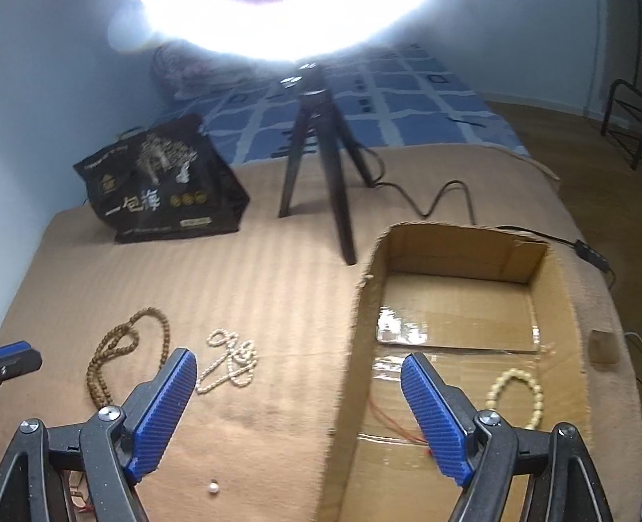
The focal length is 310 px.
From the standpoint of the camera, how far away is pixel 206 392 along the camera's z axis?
0.825 ft

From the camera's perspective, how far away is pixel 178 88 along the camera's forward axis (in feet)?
2.913

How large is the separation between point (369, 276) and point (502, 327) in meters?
0.138

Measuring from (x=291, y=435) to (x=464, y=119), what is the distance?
2.044 ft

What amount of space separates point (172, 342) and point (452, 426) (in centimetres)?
29.9

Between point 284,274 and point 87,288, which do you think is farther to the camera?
point 87,288

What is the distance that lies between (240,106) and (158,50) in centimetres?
43.3

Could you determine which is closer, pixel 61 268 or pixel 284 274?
pixel 284 274

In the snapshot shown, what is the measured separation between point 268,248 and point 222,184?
0.097m

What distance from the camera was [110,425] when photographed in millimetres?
59

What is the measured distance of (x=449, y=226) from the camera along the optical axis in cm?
25.0

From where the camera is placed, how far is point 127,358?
28.4 centimetres

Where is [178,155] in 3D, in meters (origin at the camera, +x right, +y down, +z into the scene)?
(-0.170, -0.130, 0.328)

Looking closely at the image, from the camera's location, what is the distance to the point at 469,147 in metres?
0.441

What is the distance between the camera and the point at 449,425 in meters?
0.072

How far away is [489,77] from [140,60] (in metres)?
1.596

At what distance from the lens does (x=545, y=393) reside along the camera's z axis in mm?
189

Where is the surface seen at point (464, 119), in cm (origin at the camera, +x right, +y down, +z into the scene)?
(30.0, -29.0, 53.4)

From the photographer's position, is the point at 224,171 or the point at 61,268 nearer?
the point at 224,171

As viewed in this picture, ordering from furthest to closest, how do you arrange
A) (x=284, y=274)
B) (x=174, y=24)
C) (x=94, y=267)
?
(x=94, y=267) > (x=284, y=274) > (x=174, y=24)

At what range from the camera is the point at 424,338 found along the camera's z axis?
0.815ft

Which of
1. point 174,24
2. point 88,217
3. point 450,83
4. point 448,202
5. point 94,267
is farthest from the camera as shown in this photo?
point 450,83

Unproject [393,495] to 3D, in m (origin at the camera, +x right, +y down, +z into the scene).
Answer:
(0.056, 0.168, 0.170)
